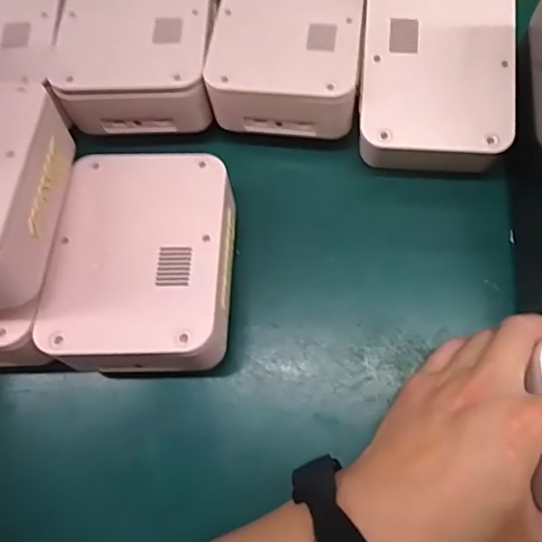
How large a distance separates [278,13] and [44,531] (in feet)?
1.201

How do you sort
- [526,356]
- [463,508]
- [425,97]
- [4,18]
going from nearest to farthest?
[463,508] → [526,356] → [425,97] → [4,18]

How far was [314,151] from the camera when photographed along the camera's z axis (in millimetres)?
389

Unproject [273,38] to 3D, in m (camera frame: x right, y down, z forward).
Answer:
(0.002, -0.155, 0.360)

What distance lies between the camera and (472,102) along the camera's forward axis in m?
0.334

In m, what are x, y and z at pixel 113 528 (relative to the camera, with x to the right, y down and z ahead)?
(-0.096, 0.159, 0.360)

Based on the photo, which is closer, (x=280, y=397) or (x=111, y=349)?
(x=111, y=349)

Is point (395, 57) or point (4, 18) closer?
point (395, 57)

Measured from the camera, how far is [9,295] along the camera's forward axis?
0.292 meters

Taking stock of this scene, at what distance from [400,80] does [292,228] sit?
121 mm

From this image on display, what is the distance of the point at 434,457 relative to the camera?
0.820 feet

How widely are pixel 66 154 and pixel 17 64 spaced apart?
7.2 cm

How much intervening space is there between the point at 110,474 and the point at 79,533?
0.045 metres

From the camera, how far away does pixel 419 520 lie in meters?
0.240

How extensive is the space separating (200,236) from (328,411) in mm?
133

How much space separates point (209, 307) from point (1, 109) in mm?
156

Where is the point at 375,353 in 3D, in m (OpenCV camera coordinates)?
(0.067, 0.052, 0.347)

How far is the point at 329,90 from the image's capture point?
33.6 cm

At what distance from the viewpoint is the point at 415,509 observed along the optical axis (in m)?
0.242

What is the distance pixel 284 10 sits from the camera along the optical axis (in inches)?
14.57

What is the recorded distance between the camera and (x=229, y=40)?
0.360m

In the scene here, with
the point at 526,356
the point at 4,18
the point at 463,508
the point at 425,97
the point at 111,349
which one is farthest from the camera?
the point at 4,18

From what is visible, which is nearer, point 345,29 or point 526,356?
point 526,356
